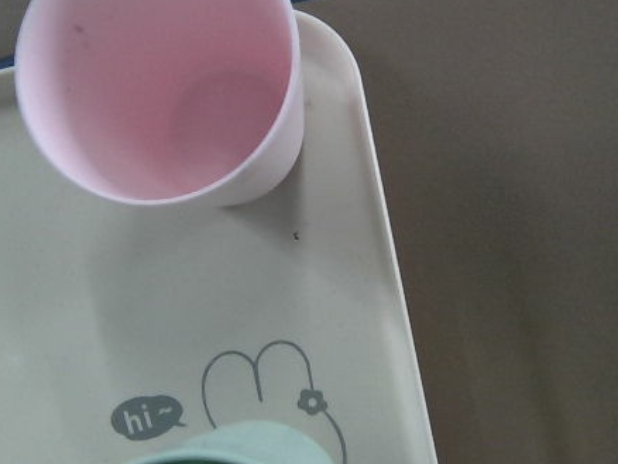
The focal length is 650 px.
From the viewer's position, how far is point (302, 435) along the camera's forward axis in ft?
0.788

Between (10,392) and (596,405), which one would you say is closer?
(596,405)

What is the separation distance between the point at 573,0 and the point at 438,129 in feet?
0.225

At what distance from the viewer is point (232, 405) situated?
245mm

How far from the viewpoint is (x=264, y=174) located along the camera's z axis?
8.14 inches

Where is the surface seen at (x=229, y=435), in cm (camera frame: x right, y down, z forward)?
(-2.8, 7.1, 22.7)

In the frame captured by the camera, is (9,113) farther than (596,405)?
Yes

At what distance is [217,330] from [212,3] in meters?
0.117

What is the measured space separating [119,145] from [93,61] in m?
0.030

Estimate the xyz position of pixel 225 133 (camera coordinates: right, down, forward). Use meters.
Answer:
(-0.032, -0.038, 0.250)

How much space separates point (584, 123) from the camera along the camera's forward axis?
24.0 centimetres

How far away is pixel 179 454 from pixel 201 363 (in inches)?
2.13

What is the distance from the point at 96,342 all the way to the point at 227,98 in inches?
4.24

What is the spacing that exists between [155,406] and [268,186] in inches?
3.74

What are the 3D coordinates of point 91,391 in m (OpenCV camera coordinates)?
(-0.085, 0.062, 0.252)

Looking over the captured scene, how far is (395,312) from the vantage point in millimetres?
239

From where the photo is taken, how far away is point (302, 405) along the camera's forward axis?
242 millimetres

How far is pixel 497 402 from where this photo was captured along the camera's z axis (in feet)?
0.772

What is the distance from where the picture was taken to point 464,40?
9.74 inches

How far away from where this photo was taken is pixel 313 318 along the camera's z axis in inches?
9.58
